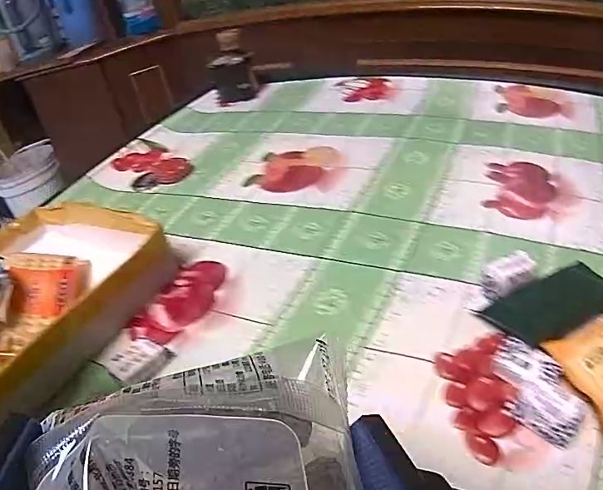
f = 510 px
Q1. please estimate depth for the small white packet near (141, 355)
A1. 307 mm

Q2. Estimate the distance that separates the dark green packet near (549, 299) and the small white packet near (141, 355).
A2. 252 mm

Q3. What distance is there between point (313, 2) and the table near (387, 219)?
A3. 1079 mm

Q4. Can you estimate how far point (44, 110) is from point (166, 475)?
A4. 1867 mm

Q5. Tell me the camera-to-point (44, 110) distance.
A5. 1640 mm

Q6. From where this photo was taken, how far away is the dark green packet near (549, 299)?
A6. 275 mm

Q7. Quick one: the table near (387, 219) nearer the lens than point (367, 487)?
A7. no

